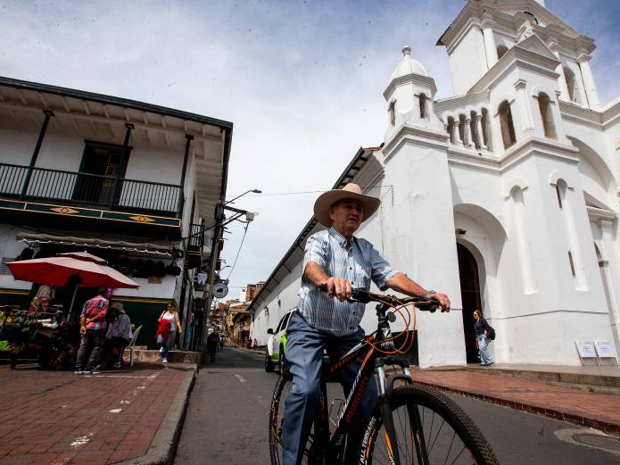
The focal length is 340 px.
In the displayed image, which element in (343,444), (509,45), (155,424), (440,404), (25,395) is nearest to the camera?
(440,404)

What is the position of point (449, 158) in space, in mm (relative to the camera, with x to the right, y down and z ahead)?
(5008, -2657, 12539)

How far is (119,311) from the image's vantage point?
7851 mm

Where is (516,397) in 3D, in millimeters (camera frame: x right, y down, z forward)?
(3170, 2544, 5315)

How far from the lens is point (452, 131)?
13.5 meters

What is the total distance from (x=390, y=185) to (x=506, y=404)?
27.3ft

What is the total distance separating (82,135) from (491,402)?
49.9 feet

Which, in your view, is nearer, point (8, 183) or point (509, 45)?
point (8, 183)

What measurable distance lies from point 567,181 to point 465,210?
3391 millimetres

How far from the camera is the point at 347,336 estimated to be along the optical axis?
2.21 meters

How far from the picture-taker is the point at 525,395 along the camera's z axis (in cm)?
559

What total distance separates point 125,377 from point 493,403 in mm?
6530

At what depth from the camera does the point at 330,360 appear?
2.24 metres

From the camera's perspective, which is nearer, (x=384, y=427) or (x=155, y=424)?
(x=384, y=427)

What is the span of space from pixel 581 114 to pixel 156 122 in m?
17.8

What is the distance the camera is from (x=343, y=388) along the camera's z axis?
216cm

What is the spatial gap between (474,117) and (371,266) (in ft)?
46.3

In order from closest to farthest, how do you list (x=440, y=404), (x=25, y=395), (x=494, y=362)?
1. (x=440, y=404)
2. (x=25, y=395)
3. (x=494, y=362)

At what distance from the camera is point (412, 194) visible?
11063 millimetres

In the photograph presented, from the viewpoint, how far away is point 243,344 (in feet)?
193

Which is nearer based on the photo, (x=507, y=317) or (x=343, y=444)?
(x=343, y=444)

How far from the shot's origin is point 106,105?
1174 centimetres

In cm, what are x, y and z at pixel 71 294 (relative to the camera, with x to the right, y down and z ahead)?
(-661, 171, 942)
